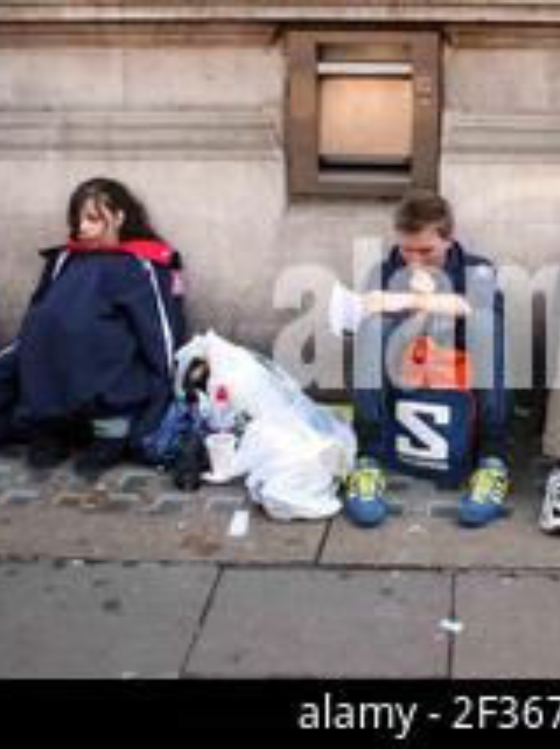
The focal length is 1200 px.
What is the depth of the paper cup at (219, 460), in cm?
502.7
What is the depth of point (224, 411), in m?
5.225
